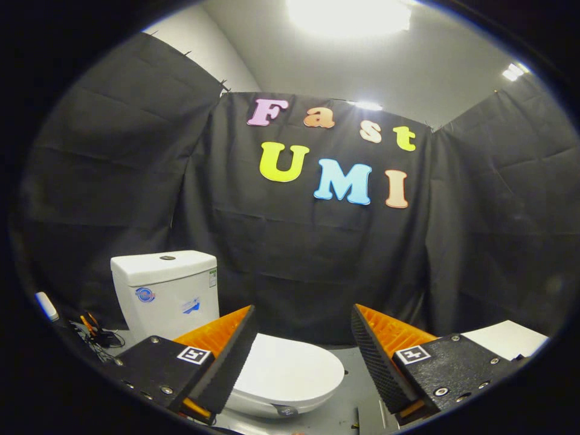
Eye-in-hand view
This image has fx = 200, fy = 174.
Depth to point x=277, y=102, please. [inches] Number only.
57.3
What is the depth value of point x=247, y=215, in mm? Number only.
1166
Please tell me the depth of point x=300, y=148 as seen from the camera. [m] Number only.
1.290
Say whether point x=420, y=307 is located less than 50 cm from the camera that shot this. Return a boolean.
False
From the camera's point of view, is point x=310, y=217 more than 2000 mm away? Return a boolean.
False
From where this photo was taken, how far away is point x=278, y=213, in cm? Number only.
116.3
